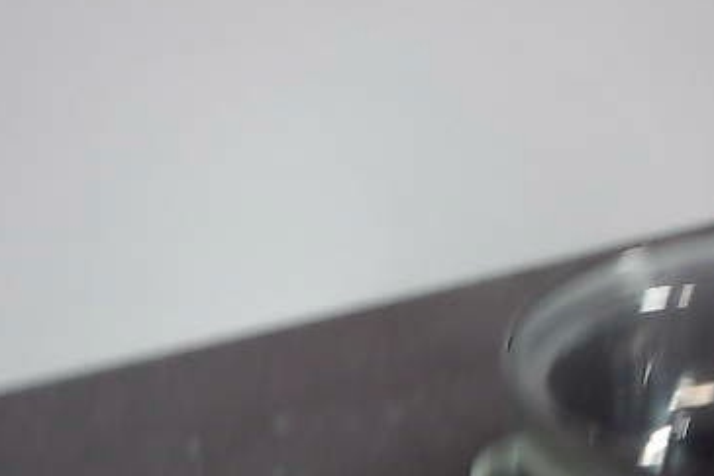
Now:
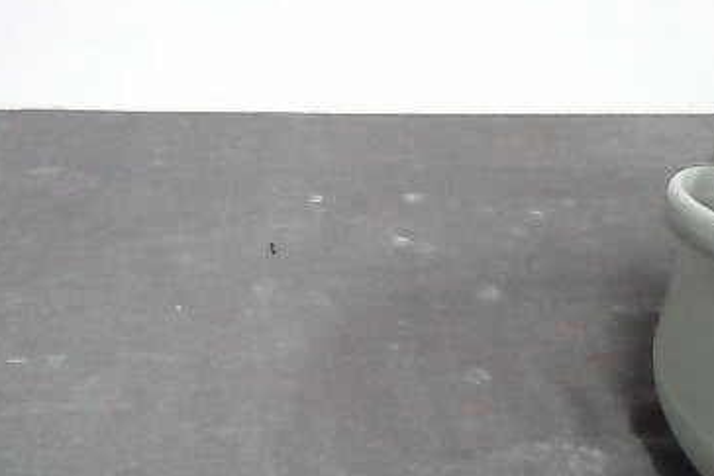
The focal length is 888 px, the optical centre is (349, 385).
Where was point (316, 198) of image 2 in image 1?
[195, 447]
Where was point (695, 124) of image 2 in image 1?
[514, 282]
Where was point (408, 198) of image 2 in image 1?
[279, 427]
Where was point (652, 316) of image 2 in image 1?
out of view
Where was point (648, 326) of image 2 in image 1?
out of view
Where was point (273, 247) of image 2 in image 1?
out of view
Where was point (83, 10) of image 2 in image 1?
out of view
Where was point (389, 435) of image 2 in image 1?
out of view
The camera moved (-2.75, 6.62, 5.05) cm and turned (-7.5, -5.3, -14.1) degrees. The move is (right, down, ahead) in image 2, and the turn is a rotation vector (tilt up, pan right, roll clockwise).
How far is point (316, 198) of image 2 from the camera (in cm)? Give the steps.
Same point in image 1: (195, 447)
Lens distortion: small
With the camera's turn undone = (195, 447) rotated by (7.5, 5.3, 14.1) degrees = (281, 303)
Parallax in y = 303 - 198 = 105 px
Pixels from centre = 303 - 385 = -82 px
Depth = (focal length · move down - pixels from centre · move ahead) / parallax = (888 · 6.62 - (-82) · 5.05) / 105 = (5878.56 - (-414.1)) / 105 = 6292.66 / 105 = 59.9 cm
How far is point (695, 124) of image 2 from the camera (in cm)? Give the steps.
Same point in image 1: (514, 282)
Lens distortion: small
With the camera's turn undone = (514, 282) rotated by (7.5, 5.3, 14.1) degrees = (640, 215)
Parallax in y = 215 - 124 = 91 px
Pixels from centre = 215 - 385 = -170 px
Depth = (focal length · move down - pixels from centre · move ahead) / parallax = (888 · 6.62 - (-170) · 5.05) / 91 = (5878.56 - (-858.5)) / 91 = 6737.06 / 91 = 74.0 cm
